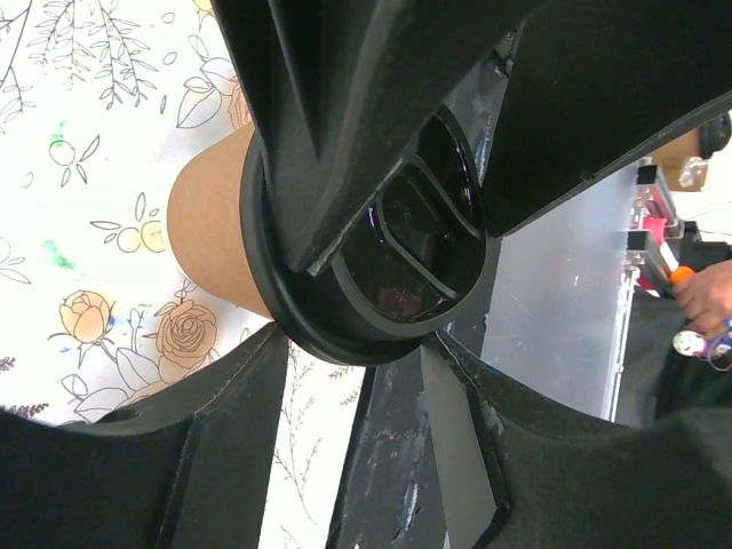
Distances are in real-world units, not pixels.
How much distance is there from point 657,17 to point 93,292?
182 millimetres

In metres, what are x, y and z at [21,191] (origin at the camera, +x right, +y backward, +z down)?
(-0.111, -0.146, -0.029)

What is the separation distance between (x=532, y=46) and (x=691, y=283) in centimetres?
80.1

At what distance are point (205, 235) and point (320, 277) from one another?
0.062 meters

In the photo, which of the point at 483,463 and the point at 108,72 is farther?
the point at 108,72

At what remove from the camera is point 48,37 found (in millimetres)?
149

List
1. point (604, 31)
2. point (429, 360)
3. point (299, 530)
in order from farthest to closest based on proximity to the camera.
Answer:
1. point (299, 530)
2. point (429, 360)
3. point (604, 31)

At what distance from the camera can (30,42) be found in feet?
0.478

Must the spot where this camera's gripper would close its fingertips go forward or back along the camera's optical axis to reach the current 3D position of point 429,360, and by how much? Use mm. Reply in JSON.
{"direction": "back", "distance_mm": 24}

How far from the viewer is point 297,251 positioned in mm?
97

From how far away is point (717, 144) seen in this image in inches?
22.94

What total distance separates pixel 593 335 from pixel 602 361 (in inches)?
2.51

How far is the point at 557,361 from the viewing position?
19.41 inches

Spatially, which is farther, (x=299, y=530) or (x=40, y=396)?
(x=299, y=530)

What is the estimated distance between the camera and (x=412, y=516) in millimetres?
314

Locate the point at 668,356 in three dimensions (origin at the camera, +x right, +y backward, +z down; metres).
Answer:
(0.565, -0.804, 0.141)

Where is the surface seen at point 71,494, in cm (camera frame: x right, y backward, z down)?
(-2.7, -4.3, 2.1)

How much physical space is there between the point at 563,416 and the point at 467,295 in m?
0.060

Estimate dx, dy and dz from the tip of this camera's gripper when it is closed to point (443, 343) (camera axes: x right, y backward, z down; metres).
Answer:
(0.024, 0.030, -0.001)

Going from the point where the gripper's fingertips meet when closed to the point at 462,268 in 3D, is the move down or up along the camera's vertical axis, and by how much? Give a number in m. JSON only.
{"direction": "up", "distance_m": 0.021}

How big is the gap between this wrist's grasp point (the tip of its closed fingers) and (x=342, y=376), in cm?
11.3

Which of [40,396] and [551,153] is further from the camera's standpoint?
[40,396]

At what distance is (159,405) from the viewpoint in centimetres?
7.8

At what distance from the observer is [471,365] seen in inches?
4.02

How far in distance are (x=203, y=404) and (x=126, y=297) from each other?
112 millimetres

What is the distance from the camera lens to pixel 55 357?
6.12 inches

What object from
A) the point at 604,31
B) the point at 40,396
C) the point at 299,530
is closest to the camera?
the point at 604,31
